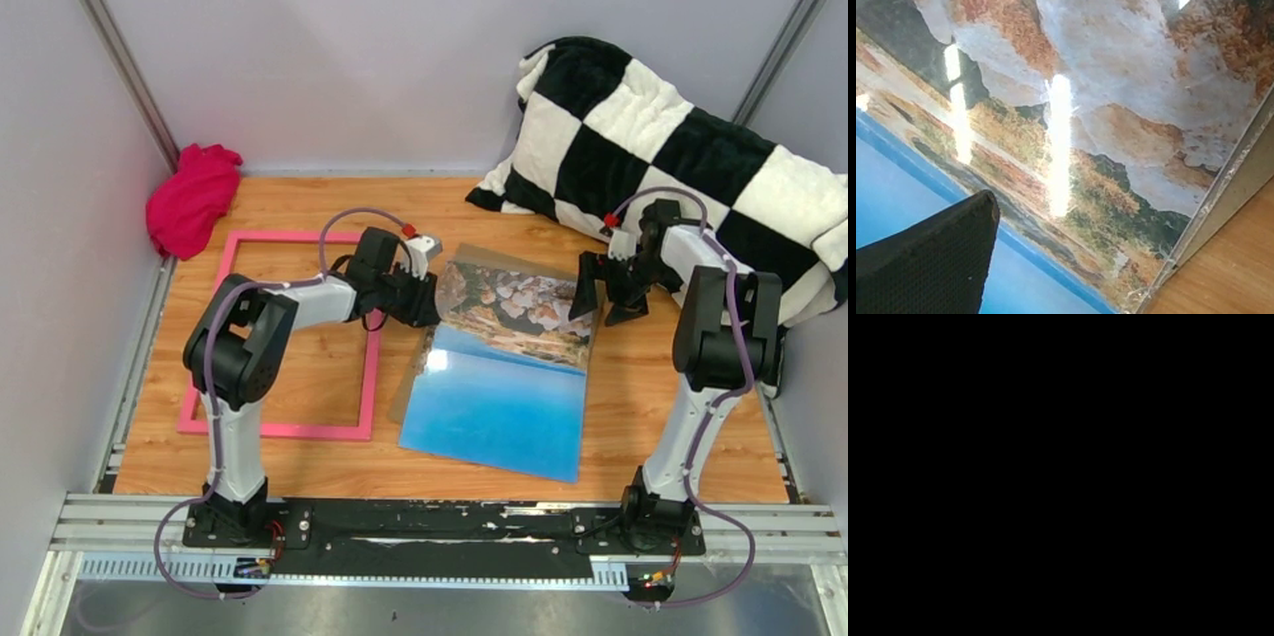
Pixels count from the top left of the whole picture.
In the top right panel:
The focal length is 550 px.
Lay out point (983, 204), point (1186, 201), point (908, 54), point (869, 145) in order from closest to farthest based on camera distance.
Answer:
point (983, 204), point (1186, 201), point (908, 54), point (869, 145)

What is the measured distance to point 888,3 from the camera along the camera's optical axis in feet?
0.668

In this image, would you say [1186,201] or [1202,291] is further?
[1202,291]

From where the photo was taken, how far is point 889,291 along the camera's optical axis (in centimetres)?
10.2

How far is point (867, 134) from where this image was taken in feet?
0.907

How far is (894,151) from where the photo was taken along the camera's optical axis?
0.888ft

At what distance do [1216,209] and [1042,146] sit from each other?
0.218 ft

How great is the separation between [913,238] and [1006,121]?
9.3cm

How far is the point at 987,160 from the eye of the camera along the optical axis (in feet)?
0.745

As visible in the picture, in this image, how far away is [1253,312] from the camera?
0.630ft

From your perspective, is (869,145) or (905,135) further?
(869,145)

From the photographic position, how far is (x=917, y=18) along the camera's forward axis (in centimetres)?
19.9

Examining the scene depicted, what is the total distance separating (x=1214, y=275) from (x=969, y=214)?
0.099 m

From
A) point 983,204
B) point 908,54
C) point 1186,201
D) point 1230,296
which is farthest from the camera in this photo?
point 908,54

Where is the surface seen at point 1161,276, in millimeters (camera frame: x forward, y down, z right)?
(205, 45, 37)

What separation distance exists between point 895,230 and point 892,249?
0.745 feet

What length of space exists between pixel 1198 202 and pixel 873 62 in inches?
5.65

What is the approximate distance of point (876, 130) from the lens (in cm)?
26.8

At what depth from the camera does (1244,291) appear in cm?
18.8

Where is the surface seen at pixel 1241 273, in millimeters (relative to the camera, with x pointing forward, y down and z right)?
(183, 41, 61)

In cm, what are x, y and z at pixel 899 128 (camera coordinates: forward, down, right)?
(25.3, -1.3, -6.9)

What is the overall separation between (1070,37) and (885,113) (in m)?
0.121
